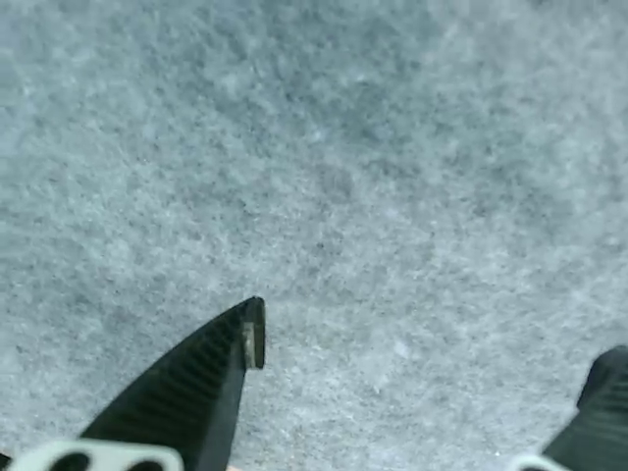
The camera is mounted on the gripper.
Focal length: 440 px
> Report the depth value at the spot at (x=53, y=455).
roughly 71 millimeters
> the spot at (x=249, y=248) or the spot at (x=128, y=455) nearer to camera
the spot at (x=128, y=455)
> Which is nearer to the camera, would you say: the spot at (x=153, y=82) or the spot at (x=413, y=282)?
the spot at (x=153, y=82)
